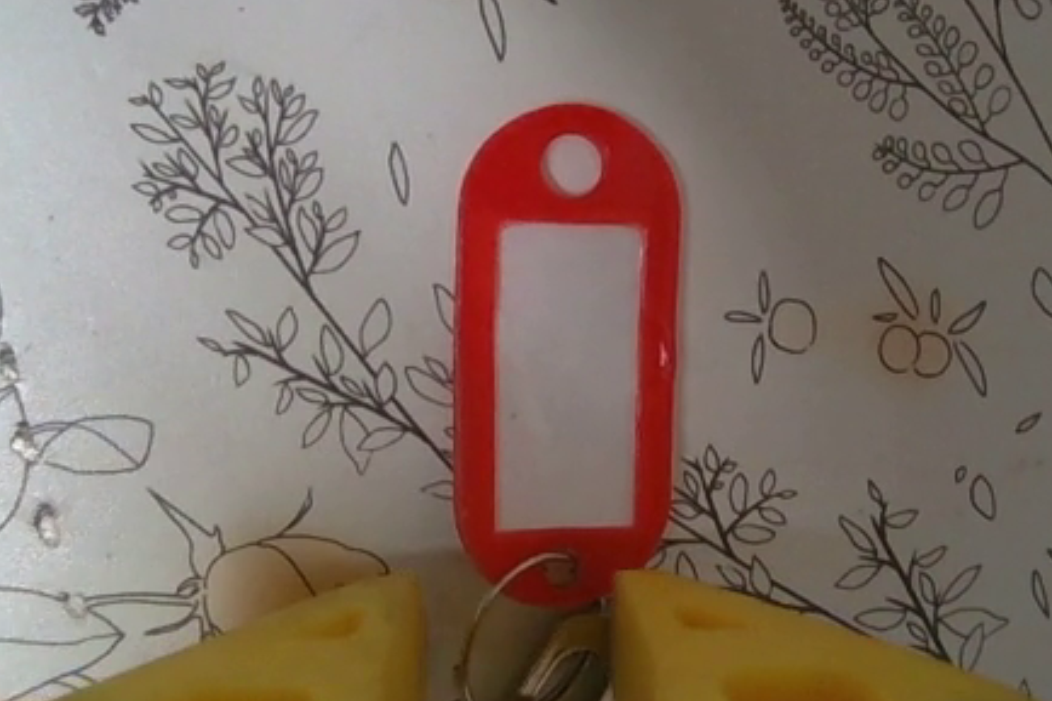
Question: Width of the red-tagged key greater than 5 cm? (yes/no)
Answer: No

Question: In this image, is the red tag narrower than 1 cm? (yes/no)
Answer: No

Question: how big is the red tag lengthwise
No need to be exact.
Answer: 5 cm

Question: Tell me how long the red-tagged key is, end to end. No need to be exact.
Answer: 5 cm

